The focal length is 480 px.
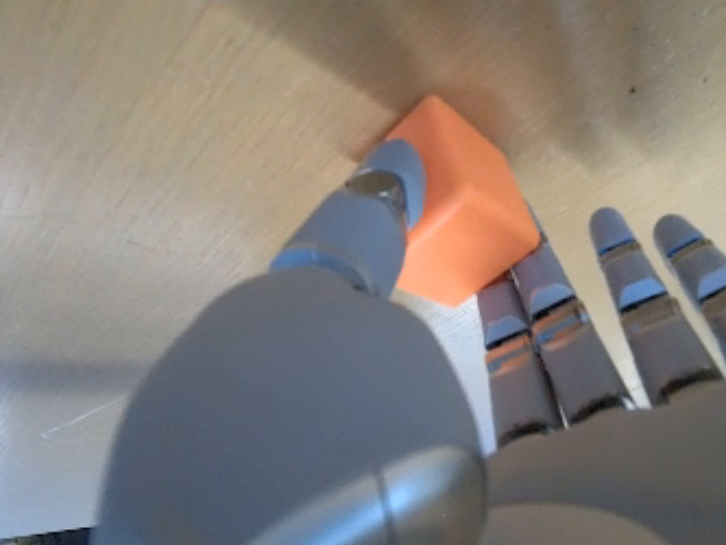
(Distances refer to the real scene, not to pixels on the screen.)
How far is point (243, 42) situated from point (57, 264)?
0.14m

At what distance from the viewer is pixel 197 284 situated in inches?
9.65

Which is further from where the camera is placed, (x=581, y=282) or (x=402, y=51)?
(x=581, y=282)

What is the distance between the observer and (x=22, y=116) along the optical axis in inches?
6.27

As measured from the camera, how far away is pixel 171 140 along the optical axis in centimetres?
16.7

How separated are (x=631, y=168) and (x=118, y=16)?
0.579ft

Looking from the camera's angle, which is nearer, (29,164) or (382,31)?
(382,31)

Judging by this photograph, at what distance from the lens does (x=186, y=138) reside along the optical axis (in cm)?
16.6

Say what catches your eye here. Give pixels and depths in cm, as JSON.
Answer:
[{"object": "orange block", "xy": [458, 203], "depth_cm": 10.9}]

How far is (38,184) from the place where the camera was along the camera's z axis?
184 millimetres

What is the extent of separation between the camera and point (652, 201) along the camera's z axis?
0.20 m

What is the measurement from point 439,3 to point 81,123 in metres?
0.11

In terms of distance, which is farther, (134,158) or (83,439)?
(83,439)

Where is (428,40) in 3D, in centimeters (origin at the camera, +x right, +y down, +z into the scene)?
(1.9, -5.9, 13.4)

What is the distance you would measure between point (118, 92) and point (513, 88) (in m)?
0.11

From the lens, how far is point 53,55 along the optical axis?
142 millimetres

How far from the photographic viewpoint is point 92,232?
20.8cm

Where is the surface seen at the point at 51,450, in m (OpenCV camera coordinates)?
(-0.248, 0.137, 0.475)
